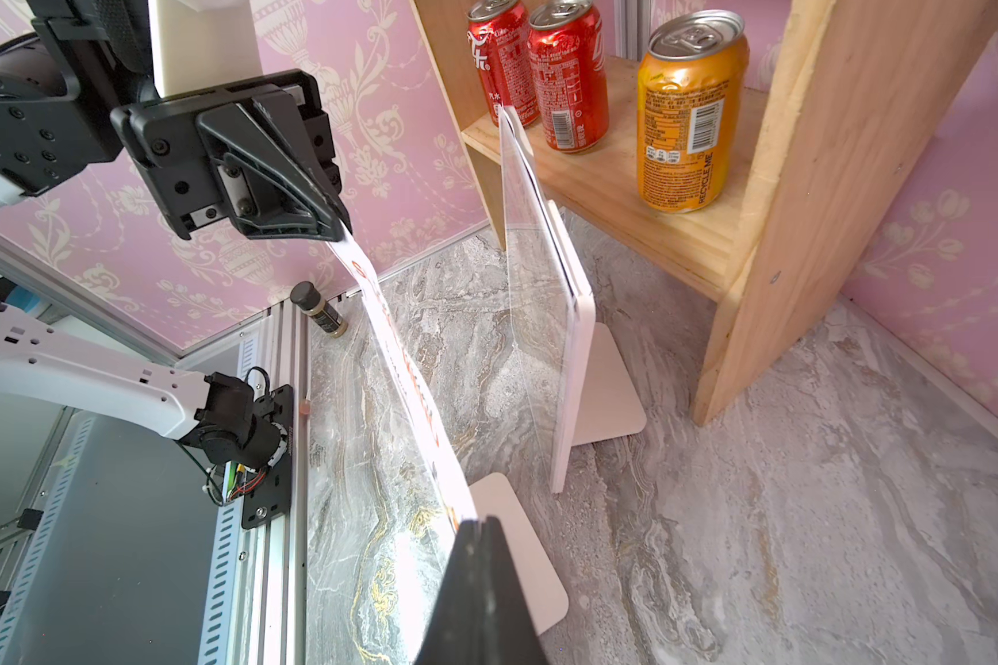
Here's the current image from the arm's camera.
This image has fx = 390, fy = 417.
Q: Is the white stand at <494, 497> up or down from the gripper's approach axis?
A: Move down.
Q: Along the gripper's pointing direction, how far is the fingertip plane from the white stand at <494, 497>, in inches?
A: 10.1 inches more.
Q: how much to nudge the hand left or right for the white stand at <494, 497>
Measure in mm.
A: I'd say 21 millimetres right.
